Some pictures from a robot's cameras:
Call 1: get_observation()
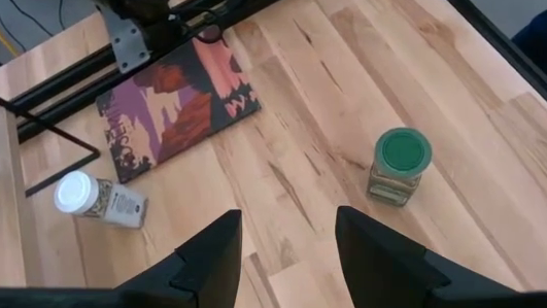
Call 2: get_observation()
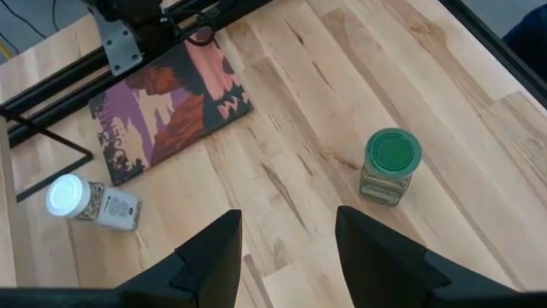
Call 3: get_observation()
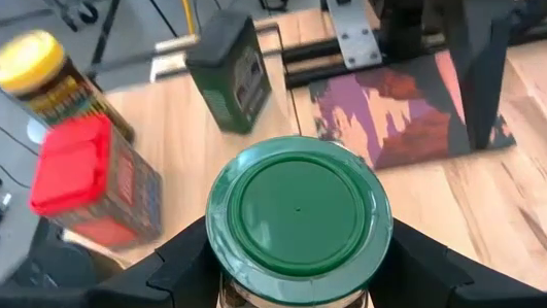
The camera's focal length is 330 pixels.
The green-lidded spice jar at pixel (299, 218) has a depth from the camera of 7.7 cm.
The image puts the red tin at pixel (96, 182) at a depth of 18.6 cm.
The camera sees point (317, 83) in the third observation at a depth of 48.4 cm.
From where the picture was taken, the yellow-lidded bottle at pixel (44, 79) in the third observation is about 22.1 cm away.
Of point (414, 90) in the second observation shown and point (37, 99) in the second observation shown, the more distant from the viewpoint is point (37, 99) in the second observation shown.
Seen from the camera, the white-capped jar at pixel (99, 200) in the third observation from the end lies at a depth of 34.3 cm.
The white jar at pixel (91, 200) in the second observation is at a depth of 34.2 cm.
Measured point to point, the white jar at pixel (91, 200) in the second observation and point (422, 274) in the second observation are 35.6 cm apart.
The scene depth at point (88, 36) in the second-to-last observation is 56.1 cm.
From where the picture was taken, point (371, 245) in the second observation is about 7.9 cm away.
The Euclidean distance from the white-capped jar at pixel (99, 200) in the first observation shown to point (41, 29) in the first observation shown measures 184.6 cm.
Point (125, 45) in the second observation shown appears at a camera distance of 50.4 cm.
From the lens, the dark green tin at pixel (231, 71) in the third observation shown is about 23.7 cm away.
